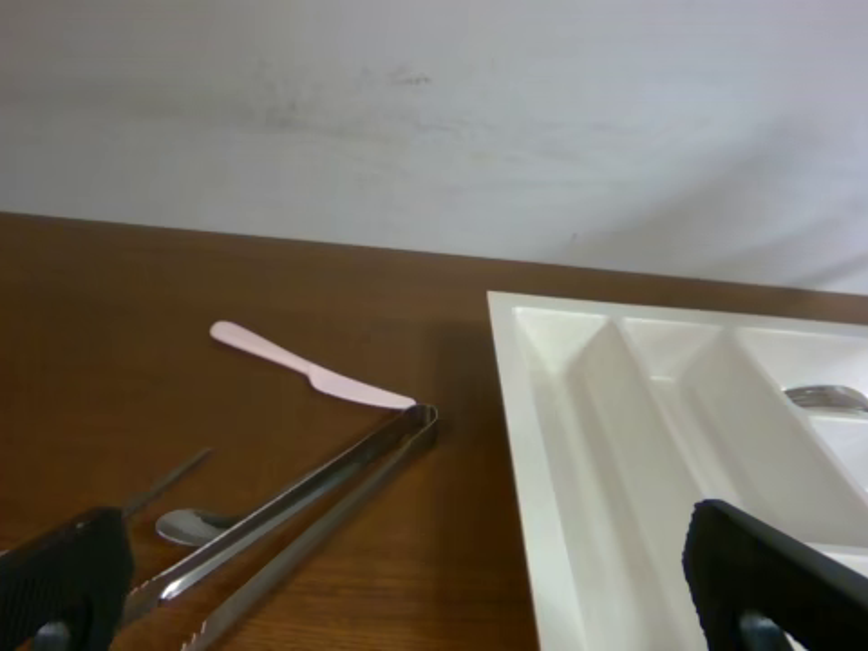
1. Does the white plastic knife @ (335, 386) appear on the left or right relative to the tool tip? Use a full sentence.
Aligning the TCP with the white plastic knife @ (335, 386) requires a shift to the left.
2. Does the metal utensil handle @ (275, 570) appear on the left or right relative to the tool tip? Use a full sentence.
Aligning the TCP with the metal utensil handle @ (275, 570) requires a shift to the left.
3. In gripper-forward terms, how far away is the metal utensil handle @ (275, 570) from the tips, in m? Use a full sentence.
The approach depth from the fingertips to the metal utensil handle @ (275, 570) is about 0.126 m.
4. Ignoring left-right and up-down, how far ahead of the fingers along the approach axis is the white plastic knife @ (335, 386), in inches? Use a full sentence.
Projected onto the approach axis, the distance from the fingertips to the white plastic knife @ (335, 386) comes to 10.9 in.
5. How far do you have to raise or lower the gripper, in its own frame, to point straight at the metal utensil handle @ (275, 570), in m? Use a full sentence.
For the arm to point straight at the metal utensil handle @ (275, 570), its up/down shift in the gripper frame is 0.152 m down.
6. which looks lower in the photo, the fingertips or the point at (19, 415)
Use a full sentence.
In the photo, the fingertips appear lower than the point at (19, 415).
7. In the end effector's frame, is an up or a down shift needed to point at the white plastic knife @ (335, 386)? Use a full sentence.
In the gripper's frame, the vertical direction toward the white plastic knife @ (335, 386) is down.
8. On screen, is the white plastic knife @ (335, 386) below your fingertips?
No.
